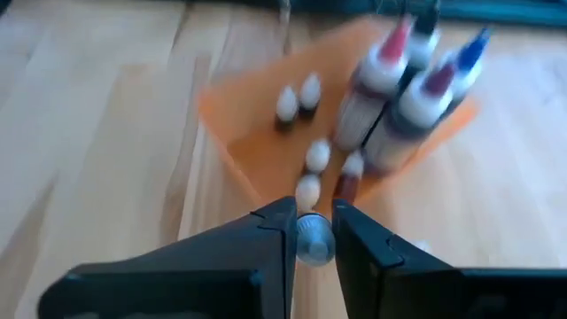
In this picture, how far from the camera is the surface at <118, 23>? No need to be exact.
approximately 307 mm
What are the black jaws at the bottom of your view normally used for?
Gripping and picking up objects
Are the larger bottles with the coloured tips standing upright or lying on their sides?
Standing upright
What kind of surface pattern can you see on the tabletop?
It has a wood grain pattern with pale and darker brown streaks.
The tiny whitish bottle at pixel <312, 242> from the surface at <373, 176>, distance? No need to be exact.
approximately 172 mm
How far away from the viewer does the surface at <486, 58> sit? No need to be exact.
approximately 339 mm
